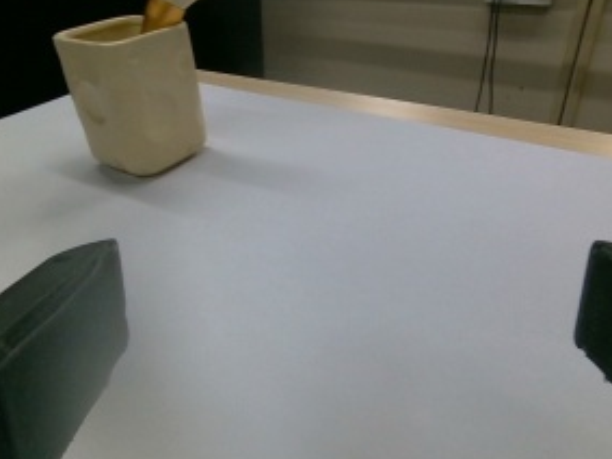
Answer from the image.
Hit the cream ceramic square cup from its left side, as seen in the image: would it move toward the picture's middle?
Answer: yes
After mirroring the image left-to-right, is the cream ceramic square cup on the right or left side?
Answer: right
